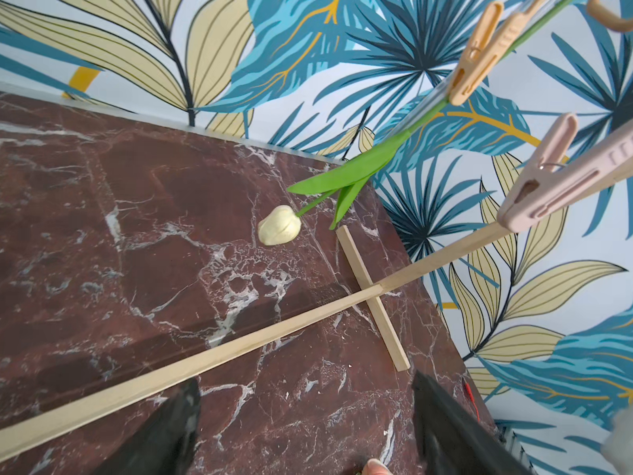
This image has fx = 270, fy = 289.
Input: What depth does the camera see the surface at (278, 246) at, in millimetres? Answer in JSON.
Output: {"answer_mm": 438}
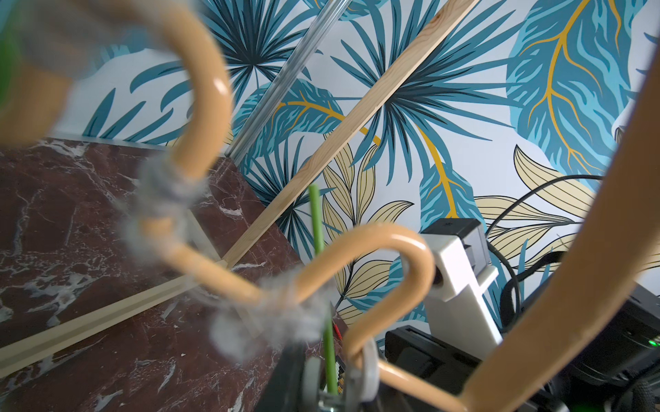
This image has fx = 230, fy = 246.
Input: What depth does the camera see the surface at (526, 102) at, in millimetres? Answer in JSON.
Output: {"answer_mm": 480}
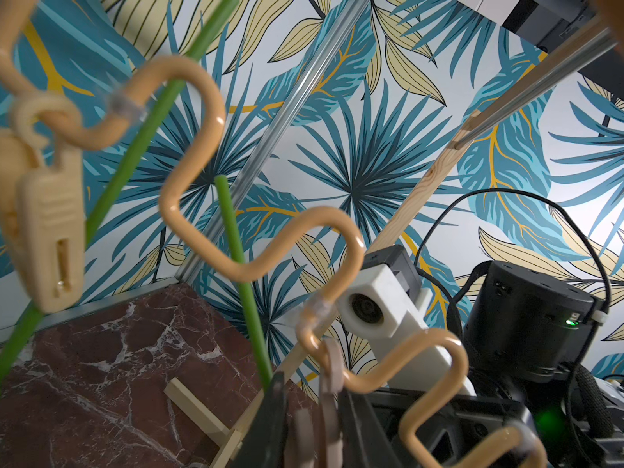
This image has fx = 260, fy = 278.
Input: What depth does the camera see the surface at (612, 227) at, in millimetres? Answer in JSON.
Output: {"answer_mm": 579}
